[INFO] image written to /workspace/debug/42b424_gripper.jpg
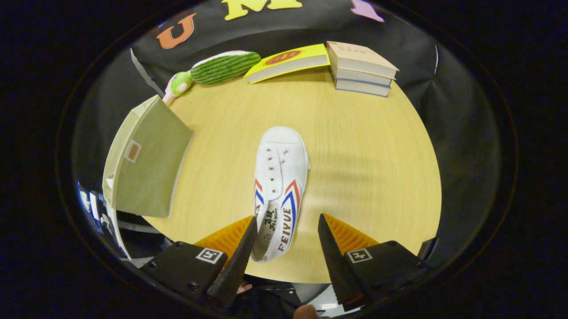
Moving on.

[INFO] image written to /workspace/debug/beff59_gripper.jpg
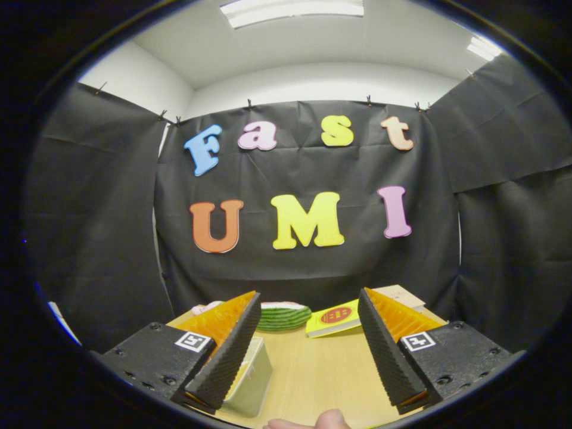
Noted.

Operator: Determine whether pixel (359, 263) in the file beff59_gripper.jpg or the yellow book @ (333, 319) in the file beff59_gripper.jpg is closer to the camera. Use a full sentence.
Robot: That would be the yellow book @ (333, 319) in the file beff59_gripper.jpg.
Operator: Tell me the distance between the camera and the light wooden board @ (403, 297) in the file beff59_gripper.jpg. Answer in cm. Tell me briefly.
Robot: 60 cm from the camera.
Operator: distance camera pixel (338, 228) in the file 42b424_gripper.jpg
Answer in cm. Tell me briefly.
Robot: Depth: 11 cm.
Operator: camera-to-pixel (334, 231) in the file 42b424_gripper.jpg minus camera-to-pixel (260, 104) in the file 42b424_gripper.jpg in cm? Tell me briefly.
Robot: My estimate is -23 cm.
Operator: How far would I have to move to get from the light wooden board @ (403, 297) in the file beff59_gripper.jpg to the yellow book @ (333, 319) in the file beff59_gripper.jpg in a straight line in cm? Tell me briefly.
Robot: About 30 cm apart.
